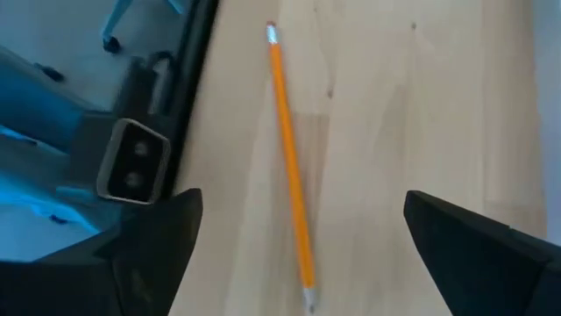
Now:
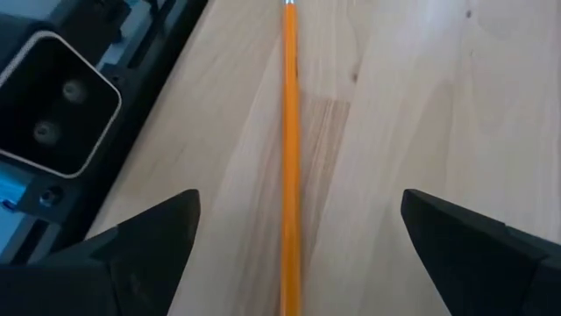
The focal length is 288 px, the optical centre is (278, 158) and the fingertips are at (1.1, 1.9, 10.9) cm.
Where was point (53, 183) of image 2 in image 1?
[132, 208]
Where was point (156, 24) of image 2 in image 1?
[176, 76]
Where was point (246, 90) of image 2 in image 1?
[252, 118]
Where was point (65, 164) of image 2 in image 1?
[142, 195]
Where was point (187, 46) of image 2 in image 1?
[199, 89]
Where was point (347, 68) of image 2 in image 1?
[323, 87]
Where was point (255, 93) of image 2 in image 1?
[259, 119]
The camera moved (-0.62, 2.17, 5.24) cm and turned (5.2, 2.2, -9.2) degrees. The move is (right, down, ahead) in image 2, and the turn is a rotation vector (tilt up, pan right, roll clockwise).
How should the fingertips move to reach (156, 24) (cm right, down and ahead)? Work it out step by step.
Same point in image 1: (176, 76)
Lens distortion: small
Without the rotation = (176, 76) rotated by (-5.2, -2.2, 9.2) degrees = (178, 87)
Parallax in y = 87 - 24 = 63 px
Pixels from centre = 87 - 158 = -71 px
Depth = (focal length * move down - pixels from centre * move ahead) / parallax = (288 * 2.17 - (-71) * 5.24) / 63 = (624.96 - (-372.04)) / 63 = 997 / 63 = 15.8 cm
Right of the camera = (x - centre x) * depth / focal length = (156 - 278) * 15.8 / 288 = -6.7 cm
Down from the camera = (y - centre y) * depth / focal length = (24 - 158) * 15.8 / 288 = -7.4 cm
Offset = (right, down, depth) - fingertips = (-6.7, -7.4, 15.8) - (1.1, 1.9, 10.9) = (-7.8, -9.3, 4.9) cm
Would the fingertips close on that exact spot? no
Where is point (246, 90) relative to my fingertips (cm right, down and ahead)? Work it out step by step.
Same point in image 1: (252, 118)
Lens distortion: small
Without the rotation = (252, 118) rotated by (-5.2, -2.2, 9.2) degrees = (246, 140)
Parallax in y = 140 - 90 = 50 px
Pixels from centre = 140 - 158 = -18 px
Depth = (focal length * move down - pixels from centre * move ahead) / parallax = (288 * 2.17 - (-18) * 5.24) / 50 = (624.96 - (-94.32)) / 50 = 719.28 / 50 = 14.4 cm
Right of the camera = (x - centre x) * depth / focal length = (246 - 278) * 14.4 / 288 = -1.6 cm
Down from the camera = (y - centre y) * depth / focal length = (90 - 158) * 14.4 / 288 = -3.4 cm
Offset = (right, down, depth) - fingertips = (-1.6, -3.4, 14.4) - (1.1, 1.9, 10.9) = (-2.7, -5.3, 3.5) cm
Would the fingertips close on that exact spot? no
